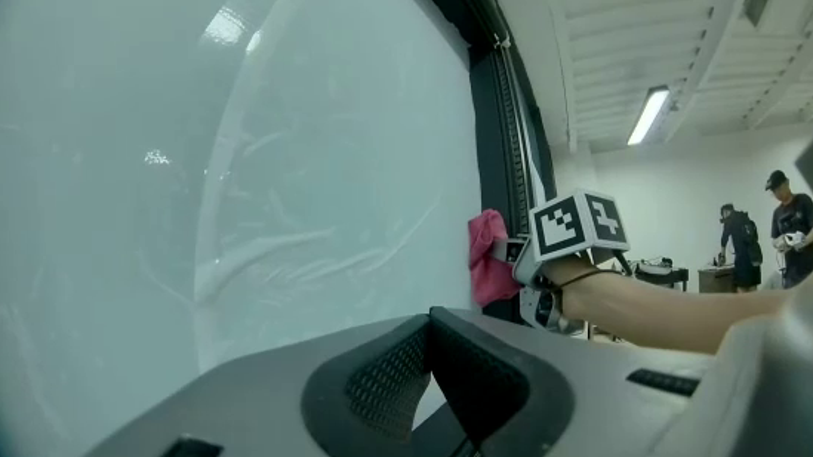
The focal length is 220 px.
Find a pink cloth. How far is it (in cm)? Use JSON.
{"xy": [490, 277], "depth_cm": 33.2}
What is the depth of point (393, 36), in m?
0.255
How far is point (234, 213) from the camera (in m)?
0.104
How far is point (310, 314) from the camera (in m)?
0.133
